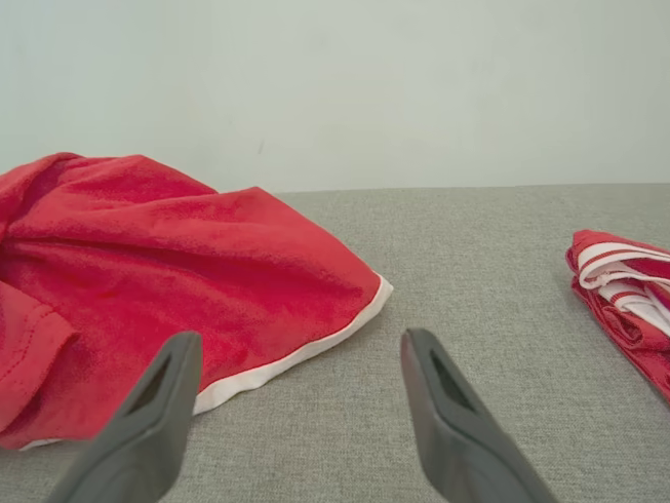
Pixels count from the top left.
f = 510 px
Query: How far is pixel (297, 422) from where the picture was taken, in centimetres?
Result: I'd say 21.3 cm.
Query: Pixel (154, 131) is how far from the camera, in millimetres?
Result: I'd estimate 618 mm.
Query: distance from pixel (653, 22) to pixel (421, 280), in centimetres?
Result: About 43.6 cm.
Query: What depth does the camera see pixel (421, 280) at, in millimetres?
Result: About 303 mm.
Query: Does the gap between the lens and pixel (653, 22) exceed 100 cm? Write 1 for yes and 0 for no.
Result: 0
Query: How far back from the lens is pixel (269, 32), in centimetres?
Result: Its depth is about 56.9 cm.
